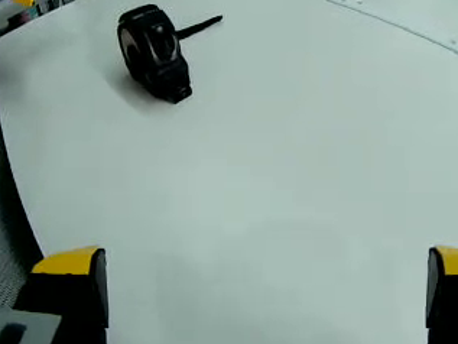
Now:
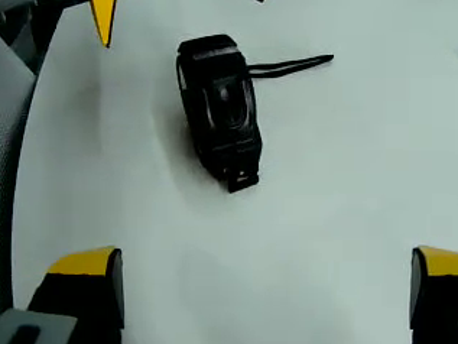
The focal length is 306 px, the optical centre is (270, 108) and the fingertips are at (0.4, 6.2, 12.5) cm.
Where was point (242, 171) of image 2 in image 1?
[180, 86]
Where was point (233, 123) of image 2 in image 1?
[167, 54]
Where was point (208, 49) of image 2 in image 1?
[142, 12]
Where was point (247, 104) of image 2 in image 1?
[174, 41]
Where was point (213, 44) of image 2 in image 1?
[143, 9]
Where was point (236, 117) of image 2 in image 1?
[169, 48]
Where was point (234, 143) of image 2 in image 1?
[172, 66]
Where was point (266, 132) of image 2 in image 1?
[189, 62]
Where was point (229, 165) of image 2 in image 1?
[170, 83]
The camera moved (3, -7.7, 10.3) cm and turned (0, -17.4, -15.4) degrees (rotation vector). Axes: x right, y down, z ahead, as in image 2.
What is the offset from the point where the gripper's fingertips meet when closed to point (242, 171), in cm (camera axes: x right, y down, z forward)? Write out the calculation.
Match in image 1: (180, 86)
Lens distortion: small
With the camera's turn undone = (180, 86) rotated by (0, 17.4, 15.4) degrees = (283, 77)
Parallax in y = 77 − 171 = -94 px
Pixels from centre = 77 − 108 = -31 px
Depth = (focal length × move down − pixels from centre × move ahead) ÷ parallax = (306 × (-7.7) − (-31) × 10.3) ÷ (-94) = (-2356.2 − (-319.3)) ÷ (-94) = -2036.9 ÷ (-94) = 21.7 cm
Right of the camera = (x − centre x) × depth ÷ focal length = (242 − 270) × 21.7 ÷ 306 = -2.0 cm
Down from the camera = (y − centre y) × depth ÷ focal length = (171 − 108) × 21.7 ÷ 306 = 4.5 cm
From the fingertips = (right, down, depth) − fingertips = (-2.0, 4.5, 21.7) − (0.4, 6.2, 12.5) = (-2.4, -1.7, 9.2) cm
Is that point where the fingertips would close? no
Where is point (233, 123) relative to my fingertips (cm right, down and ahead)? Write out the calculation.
Match in image 1: (167, 54)
Lens distortion: too large to triangulate
Depth ≈ 19.4 cm
Right of the camera = (x − centre x) × depth ÷ focal length = (233 − 270) × 19.4 ÷ 306 = -2.3 cm
Down from the camera = (y − centre y) × depth ÷ focal length = (123 − 108) × 19.4 ÷ 306 = 1.0 cm
From the fingertips = (right, down, depth) − fingertips = (-2.3, 1.0, 19.4) − (0.4, 6.2, 12.5) = (-2.7, -5.2, 6.9) cm
Is that point where the fingertips would close? no
